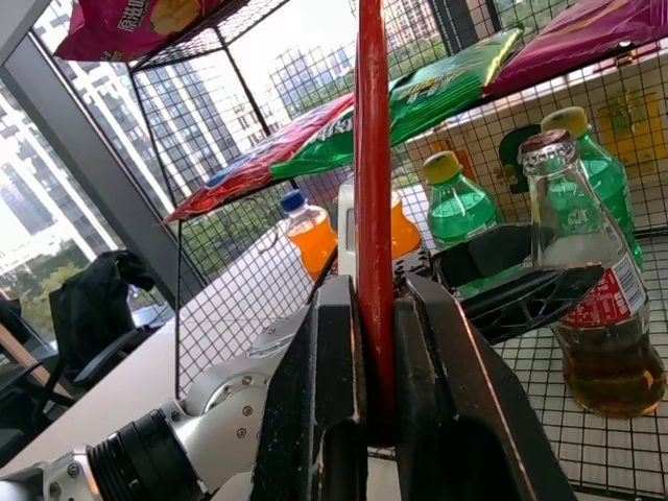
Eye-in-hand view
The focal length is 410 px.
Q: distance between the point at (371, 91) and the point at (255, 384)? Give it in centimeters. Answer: 17.9 centimeters.
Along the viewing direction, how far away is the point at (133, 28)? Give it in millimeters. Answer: 311 millimeters.
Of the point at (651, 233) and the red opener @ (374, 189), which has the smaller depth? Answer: The red opener @ (374, 189).
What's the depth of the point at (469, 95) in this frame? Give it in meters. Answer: 0.209 meters.
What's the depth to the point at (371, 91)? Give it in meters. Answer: 0.083 meters.
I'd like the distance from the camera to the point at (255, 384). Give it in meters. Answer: 0.220 meters.
